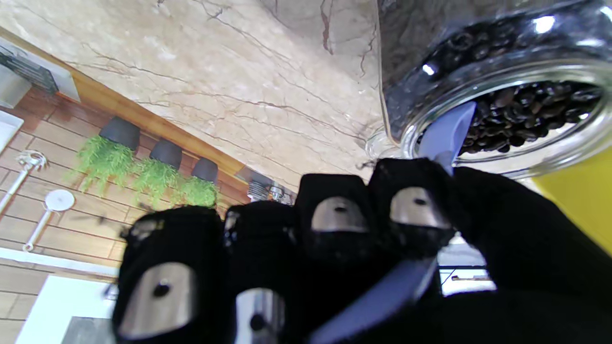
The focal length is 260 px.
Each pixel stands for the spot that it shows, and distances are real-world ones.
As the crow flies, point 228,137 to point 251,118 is 0.067m.
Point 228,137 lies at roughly 0.407m from the camera.
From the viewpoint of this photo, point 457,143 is 0.130m away.
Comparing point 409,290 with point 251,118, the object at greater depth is point 251,118.
